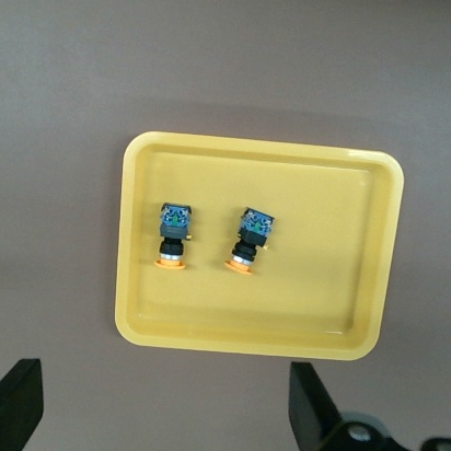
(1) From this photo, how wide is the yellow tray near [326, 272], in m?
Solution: 0.33 m
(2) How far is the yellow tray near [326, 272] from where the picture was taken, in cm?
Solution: 55 cm
